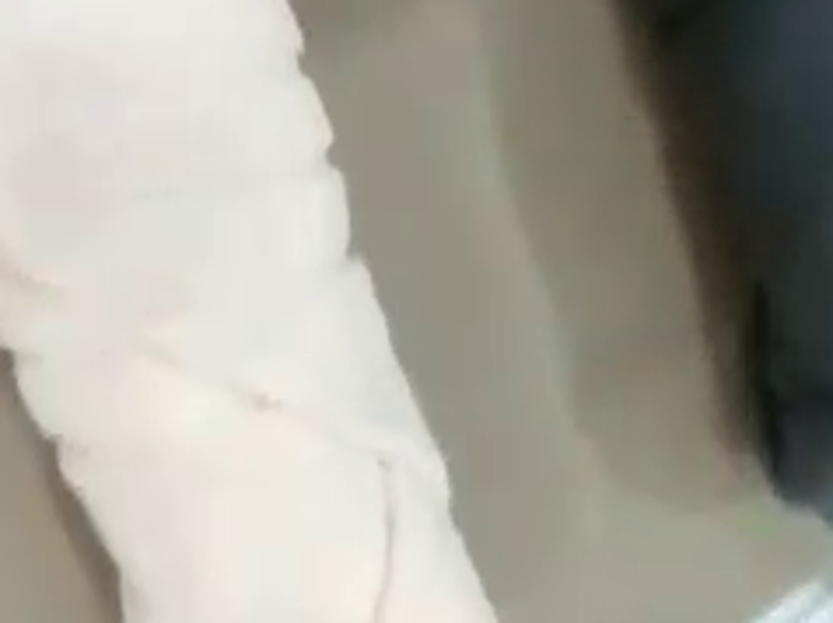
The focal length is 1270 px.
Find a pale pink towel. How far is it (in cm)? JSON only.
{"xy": [218, 376], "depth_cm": 22.1}
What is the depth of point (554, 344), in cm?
33.7
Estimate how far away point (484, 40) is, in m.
0.31
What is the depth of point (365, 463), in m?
0.24
